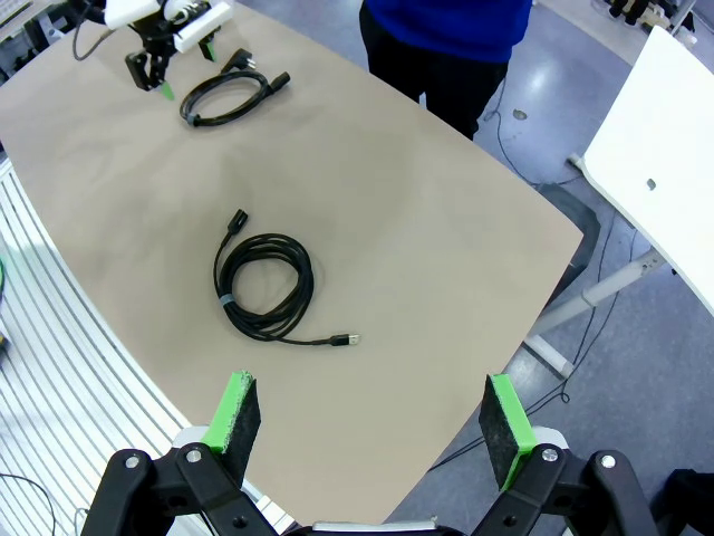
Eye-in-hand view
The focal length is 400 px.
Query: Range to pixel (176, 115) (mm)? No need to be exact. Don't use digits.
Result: Six hundred eleven millimetres
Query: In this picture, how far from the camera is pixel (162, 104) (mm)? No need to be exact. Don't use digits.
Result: Six hundred nineteen millimetres
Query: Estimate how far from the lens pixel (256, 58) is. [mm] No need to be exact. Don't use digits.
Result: Six hundred seventy-six millimetres
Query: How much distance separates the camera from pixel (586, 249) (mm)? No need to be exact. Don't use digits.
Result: One thousand one hundred fifty-five millimetres
